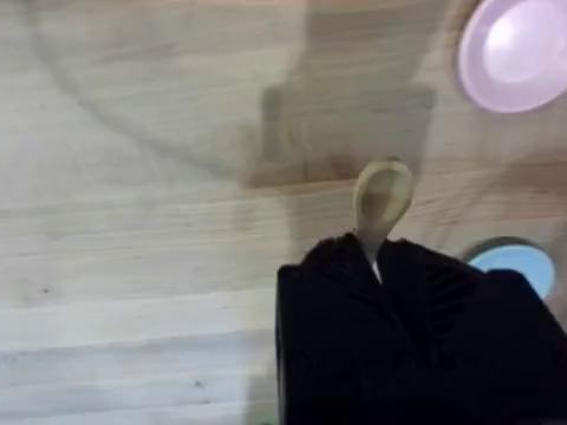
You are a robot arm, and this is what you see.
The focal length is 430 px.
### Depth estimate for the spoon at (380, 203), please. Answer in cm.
19.3 centimetres.

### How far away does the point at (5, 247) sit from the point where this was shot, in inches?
12.5 inches.

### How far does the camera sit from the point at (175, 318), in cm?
36.2 centimetres.

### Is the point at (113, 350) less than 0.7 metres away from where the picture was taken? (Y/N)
Y.

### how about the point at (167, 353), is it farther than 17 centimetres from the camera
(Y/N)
Y.

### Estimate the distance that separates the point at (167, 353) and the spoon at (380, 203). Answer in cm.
27.4 centimetres.

